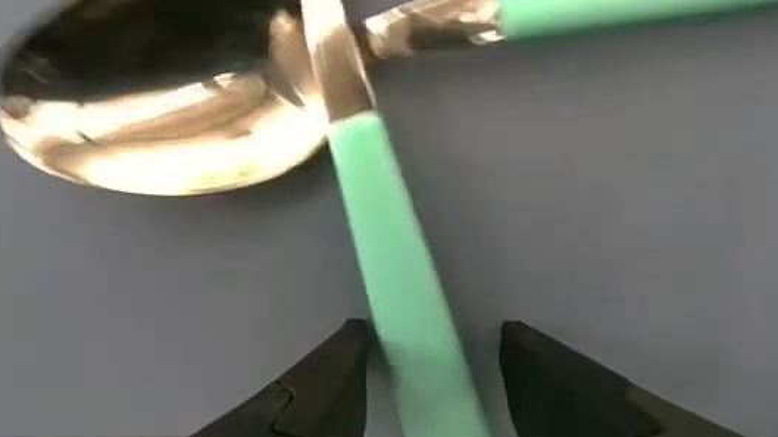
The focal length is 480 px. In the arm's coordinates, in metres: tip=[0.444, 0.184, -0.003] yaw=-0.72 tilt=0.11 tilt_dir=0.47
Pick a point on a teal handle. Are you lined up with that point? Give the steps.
Teal handle: at (397, 327)
Going straight down, the gripper lands at: (438, 341)
Offset right in the image ≈ -0.010 m
Offset up in the image ≈ 0.008 m
Image right, in the arm's axes = (cos(yaw), sin(yaw)) = (cos(-0.72), sin(-0.72)) = (0.752, -0.659)
Image up, in the arm's axes = (-sin(yaw), cos(yaw)) = (0.659, 0.752)
Move = offset right × image right + offset up × image up = -0.010 × (0.752, -0.659) + 0.008 × (0.659, 0.752) = (-0.002, 0.013) m
Goal = tip + move = (0.444, 0.184) + (-0.002, 0.013) = (0.442, 0.197) m
Distance to move = √((-0.002)² + 0.013²) = 0.013 m
Lined up (within 0.02 m)? 0.013 < 0.02, so yes
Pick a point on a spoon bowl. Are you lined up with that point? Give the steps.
Spoon bowl: at (155, 108)
Going straight down, the gripper lands at: (438, 341)
Offset right in the image ≈ -0.053 m
Offset up in the image ≈ 0.050 m
Image right, in the arm's axes = (cos(yaw), sin(yaw)) = (cos(-0.72), sin(-0.72)) = (0.752, -0.659)
Image up, in the arm's axes = (-sin(yaw), cos(yaw)) = (0.659, 0.752)
Move = offset right × image right + offset up × image up = -0.053 × (0.752, -0.659) + 0.050 × (0.659, 0.752) = (-0.007, 0.073) m
Goal = tip + move = (0.444, 0.184) + (-0.007, 0.073) = (0.437, 0.257) m
Distance to move = √((-0.007)² + 0.073²) = 0.073 m
Lined up (within 0.02 m)? 0.073 ≥ 0.02, so no
